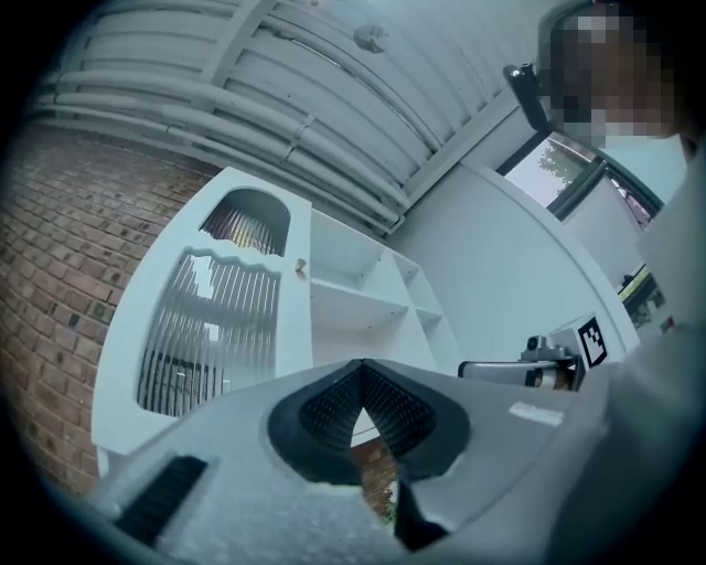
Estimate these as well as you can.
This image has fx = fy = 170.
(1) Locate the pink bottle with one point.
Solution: I can't find the pink bottle in this picture.
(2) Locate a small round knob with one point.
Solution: (300, 265)
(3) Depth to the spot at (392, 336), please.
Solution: around 23.7 inches
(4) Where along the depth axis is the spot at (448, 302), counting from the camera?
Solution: around 41.1 inches
